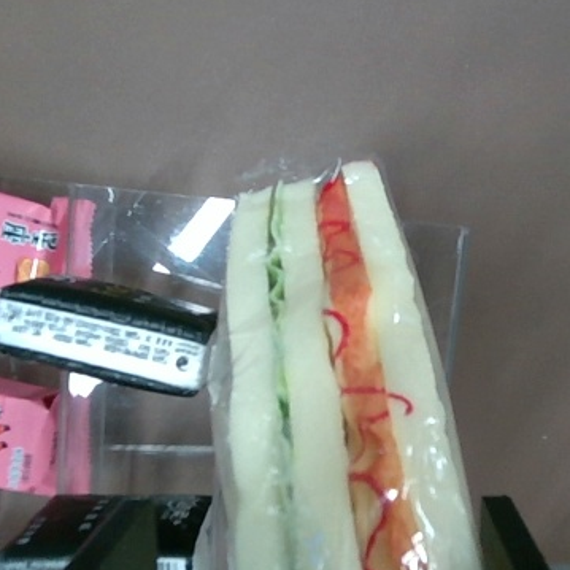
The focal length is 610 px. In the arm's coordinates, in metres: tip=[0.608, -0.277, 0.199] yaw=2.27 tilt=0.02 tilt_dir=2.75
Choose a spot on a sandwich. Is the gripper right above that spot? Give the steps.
Sandwich: at (331, 442)
Spot straight below the gripper: (322, 507)
Offset right in the image ≈ 0.003 m
Offset up in the image ≈ 0.021 m
Image right, in the arm's axes = (cos(yaw), sin(yaw)) = (cos(2.27), sin(2.27)) = (-0.644, 0.765)
Image up, in the arm's axes = (-sin(yaw), cos(yaw)) = (-0.765, -0.644)
Move = offset right · image right + offset up · image up = 0.003 · (-0.644, 0.765) + 0.021 · (-0.765, -0.644) = (-0.018, -0.011) m
Target = tip + move = (0.608, -0.277) + (-0.018, -0.011) = (0.590, -0.288) m
Distance to move = √((-0.018)² + (-0.011)²) = 0.021 m
Lined up (within 0.02 m)? 0.021 ≥ 0.02, so no
